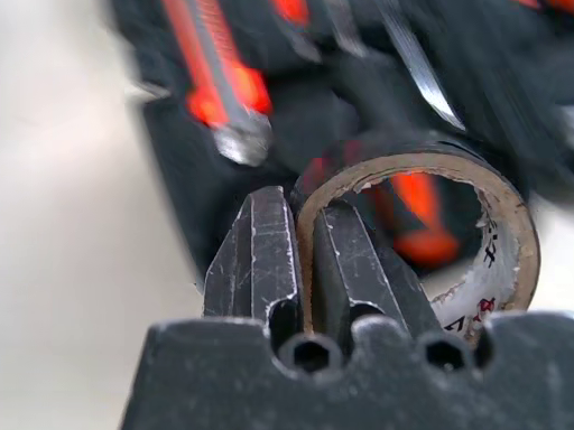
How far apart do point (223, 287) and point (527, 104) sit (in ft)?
0.500

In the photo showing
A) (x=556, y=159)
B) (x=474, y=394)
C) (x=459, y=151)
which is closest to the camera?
(x=474, y=394)

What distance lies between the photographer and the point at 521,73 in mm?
173

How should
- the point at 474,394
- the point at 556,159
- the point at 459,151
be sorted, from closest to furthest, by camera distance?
the point at 474,394 < the point at 459,151 < the point at 556,159

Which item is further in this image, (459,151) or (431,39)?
(431,39)

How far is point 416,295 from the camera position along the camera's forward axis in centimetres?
6.8

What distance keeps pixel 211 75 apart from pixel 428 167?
0.405ft

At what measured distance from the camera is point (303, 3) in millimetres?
187

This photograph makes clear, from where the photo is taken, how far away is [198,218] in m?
0.165

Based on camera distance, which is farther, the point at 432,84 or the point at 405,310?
the point at 432,84

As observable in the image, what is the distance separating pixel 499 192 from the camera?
8.4 cm

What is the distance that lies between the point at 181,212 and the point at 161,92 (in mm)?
52

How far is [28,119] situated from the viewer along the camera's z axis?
18.6cm

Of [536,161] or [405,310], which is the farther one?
[536,161]

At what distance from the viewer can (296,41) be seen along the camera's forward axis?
18.4cm

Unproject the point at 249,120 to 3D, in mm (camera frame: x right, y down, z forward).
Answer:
(-15, -38, 176)

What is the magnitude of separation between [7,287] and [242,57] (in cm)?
13.3

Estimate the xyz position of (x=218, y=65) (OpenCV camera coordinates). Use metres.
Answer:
(-0.029, -0.063, 0.181)

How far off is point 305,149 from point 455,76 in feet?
0.225

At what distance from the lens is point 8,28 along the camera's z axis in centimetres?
19.8

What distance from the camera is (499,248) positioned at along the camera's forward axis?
0.097 metres

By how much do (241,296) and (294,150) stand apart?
11.4 cm

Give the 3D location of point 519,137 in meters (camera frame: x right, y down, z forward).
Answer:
(0.087, -0.029, 0.169)
